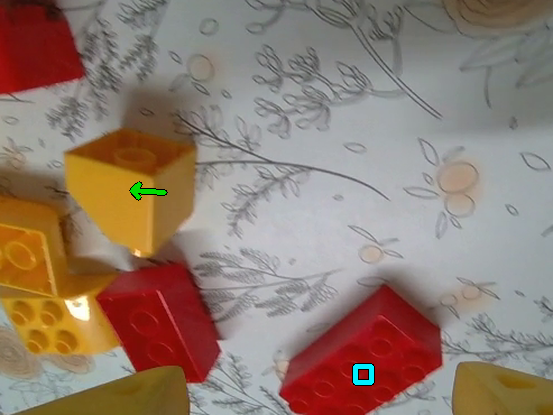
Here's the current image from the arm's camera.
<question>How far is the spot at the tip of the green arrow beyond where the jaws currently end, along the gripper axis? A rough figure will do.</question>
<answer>6 cm</answer>
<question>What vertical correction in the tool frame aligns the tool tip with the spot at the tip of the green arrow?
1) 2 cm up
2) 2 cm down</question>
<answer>1)</answer>
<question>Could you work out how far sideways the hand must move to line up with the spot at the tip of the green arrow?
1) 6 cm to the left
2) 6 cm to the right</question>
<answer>1)</answer>
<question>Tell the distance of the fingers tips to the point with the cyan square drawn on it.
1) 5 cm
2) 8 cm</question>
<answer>2)</answer>
